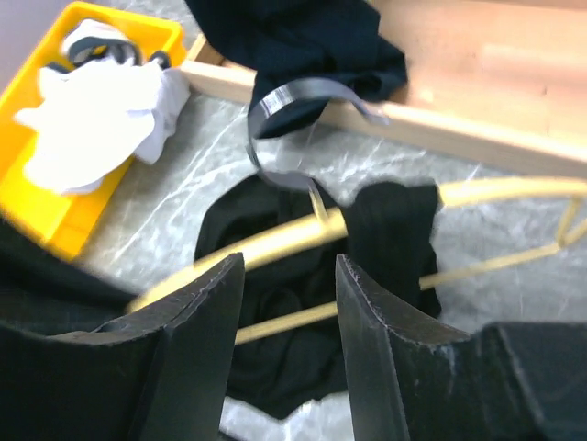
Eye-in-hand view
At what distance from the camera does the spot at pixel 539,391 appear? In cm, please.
3.0
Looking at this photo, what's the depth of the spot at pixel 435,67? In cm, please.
44.0
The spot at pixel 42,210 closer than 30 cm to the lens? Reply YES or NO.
NO
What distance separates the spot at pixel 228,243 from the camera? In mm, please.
406
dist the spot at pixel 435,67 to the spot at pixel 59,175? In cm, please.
47.0
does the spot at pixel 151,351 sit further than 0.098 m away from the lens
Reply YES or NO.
NO
